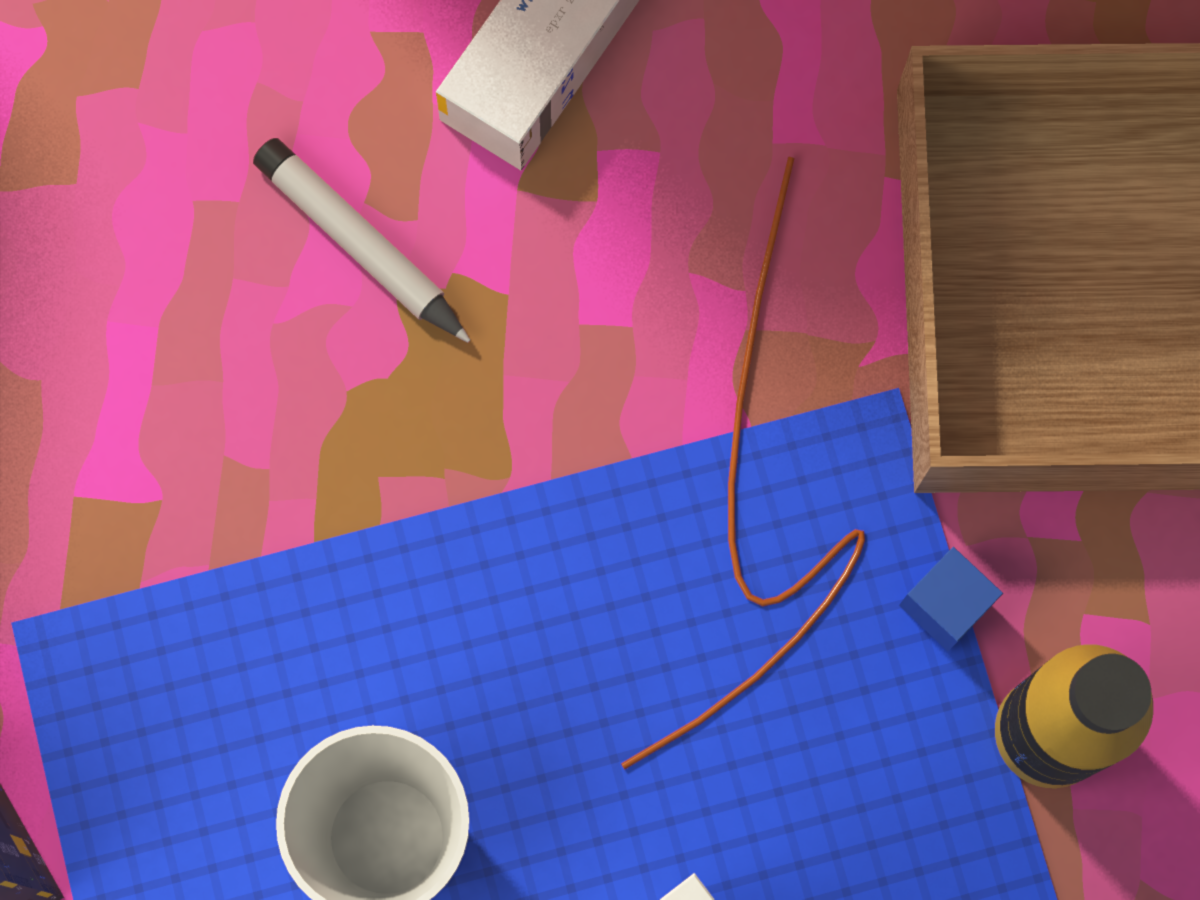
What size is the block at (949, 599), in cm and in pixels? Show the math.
True size ≈ 3.5 cm
Opposite edges: (923, 627), (978, 570)
Apparent size = √((978 - 923)² + (627 - 570)²) = 79 px
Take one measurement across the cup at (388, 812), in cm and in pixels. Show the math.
True size ≈ 7.7 cm
Opposite edges: (277, 812), (467, 812)
Apparent size = 467 - 277 = 190 px
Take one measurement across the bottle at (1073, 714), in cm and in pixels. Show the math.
True size ≈ 4.8 cm
Opposite edges: (1044, 664), (1104, 768)
Apparent size = √((1104 - 1044)² + (768 - 664)²) = 120 px
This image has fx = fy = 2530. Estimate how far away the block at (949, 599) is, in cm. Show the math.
Depth = focal length × true size / apparent size = 2530 × 3.5 / 79 = 112.1 cm
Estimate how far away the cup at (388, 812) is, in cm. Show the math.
Depth = focal length × true size / apparent size = 2530 × 7.7 / 190 = 102.5 cm
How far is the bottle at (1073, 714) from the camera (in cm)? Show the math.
Depth = focal length × true size / apparent size = 2530 × 4.8 / 120 = 101.2 cm
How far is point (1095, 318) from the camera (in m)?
1.157
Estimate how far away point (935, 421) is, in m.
1.093
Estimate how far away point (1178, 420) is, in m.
1.146
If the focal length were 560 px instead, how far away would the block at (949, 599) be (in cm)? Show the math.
Depth = focal length × true size / apparent size = 560 × 3.5 / 79 = 24.8 cm
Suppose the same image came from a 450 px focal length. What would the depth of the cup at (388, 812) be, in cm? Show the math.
Depth = focal length × true size / apparent size = 450 × 7.7 / 190 = 18.2 cm
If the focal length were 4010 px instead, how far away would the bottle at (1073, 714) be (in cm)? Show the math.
Depth = focal length × true size / apparent size = 4010 × 4.8 / 120 = 160.4 cm
